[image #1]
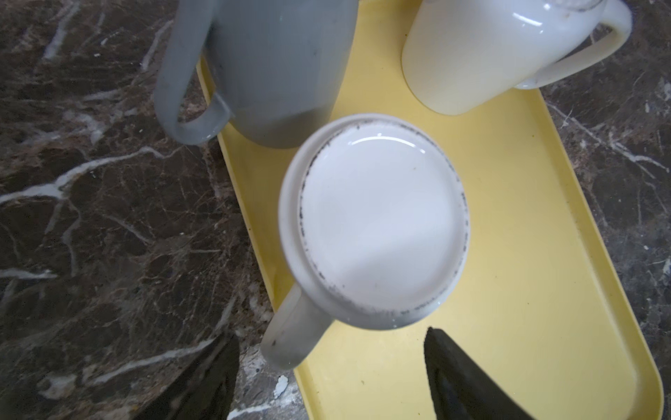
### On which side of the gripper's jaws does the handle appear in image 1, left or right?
right

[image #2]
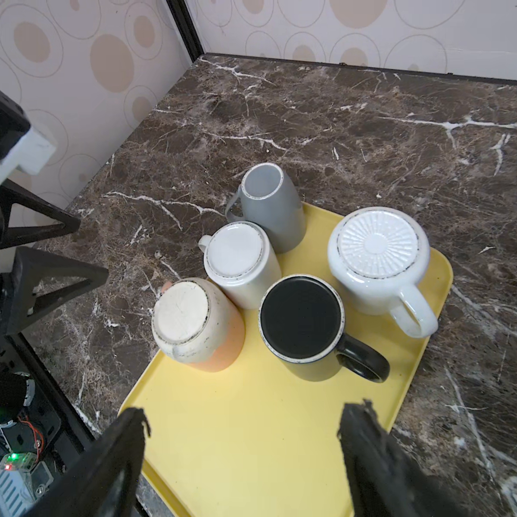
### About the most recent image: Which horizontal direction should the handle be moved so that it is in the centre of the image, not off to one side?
left

